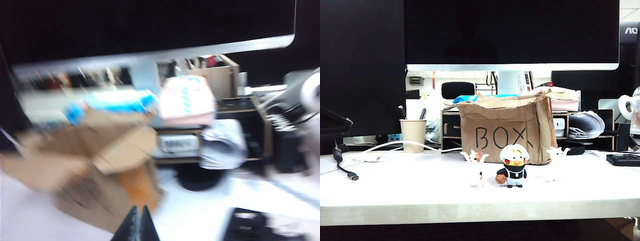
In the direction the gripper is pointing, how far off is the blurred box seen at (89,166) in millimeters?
about 160 mm
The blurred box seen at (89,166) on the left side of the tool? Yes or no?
yes
